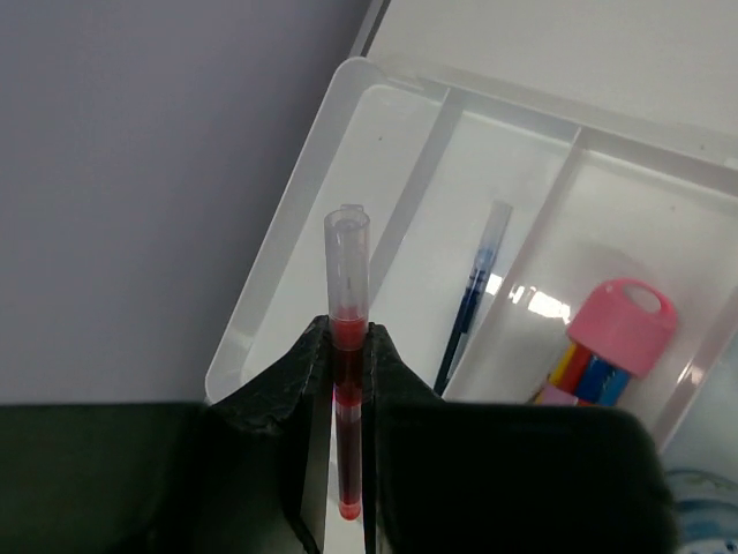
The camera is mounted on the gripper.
Camera distance of point (713, 105)?
Answer:
23.9 cm
Let me know whether point (181, 249) is farther from the camera than 20 cm. Yes or no?
Answer:
yes
Compared to point (683, 401), how much farther from the lens is point (218, 16)?
Answer:
5.2 cm
Find the depth of point (698, 537).
Answer:
18.5 cm
How much is the distance from point (713, 105) to point (698, 537)?
Answer:
21.2 cm
Say the depth of point (465, 366).
Answer:
28.1 cm
What's the camera depth reading for point (432, 122)?
Answer:
30.4 cm
